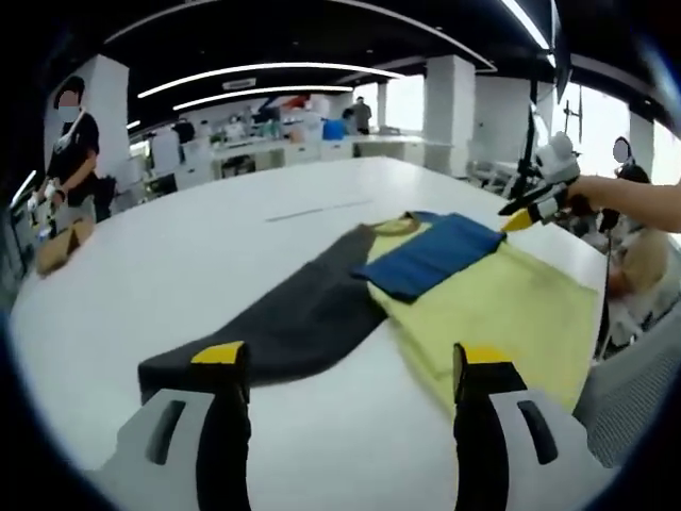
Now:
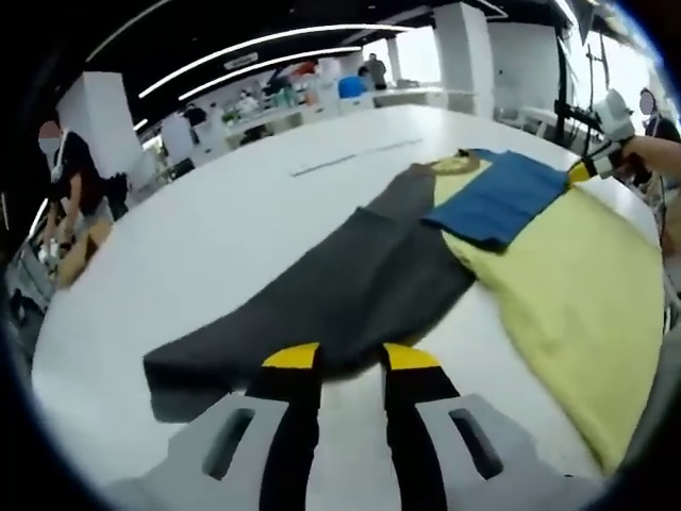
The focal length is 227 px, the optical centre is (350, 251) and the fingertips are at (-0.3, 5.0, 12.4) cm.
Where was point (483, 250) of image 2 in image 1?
[396, 300]
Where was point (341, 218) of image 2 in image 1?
[293, 267]
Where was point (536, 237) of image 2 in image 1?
[449, 291]
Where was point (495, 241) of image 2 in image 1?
[403, 294]
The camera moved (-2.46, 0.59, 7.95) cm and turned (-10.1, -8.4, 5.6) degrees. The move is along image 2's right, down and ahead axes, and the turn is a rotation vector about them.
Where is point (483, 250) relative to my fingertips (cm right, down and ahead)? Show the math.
In image 1: (396, 300)
Lens distortion: too large to triangulate
Depth ~ 17.4 cm
Right of the camera ~ 11.7 cm
Down from the camera ~ -0.1 cm
Offset = (right, down, depth) - fingertips = (11.7, -0.1, 17.4) - (-0.3, 5.0, 12.4) = (12.0, -5.1, 5.0) cm
Between the fingers? no
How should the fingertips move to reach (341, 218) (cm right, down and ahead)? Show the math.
In image 1: (293, 267)
Lens distortion: too large to triangulate
Depth ~ 26.2 cm
Right of the camera = (x - centre x) * depth / focal length = (341 - 350) * 26.2 / 227 = -1.0 cm
Down from the camera = (y - centre y) * depth / focal length = (218 - 251) * 26.2 / 227 = -3.8 cm
Offset = (right, down, depth) - fingertips = (-1.0, -3.8, 26.2) - (-0.3, 5.0, 12.4) = (-0.7, -8.8, 13.8) cm
Between the fingers? no
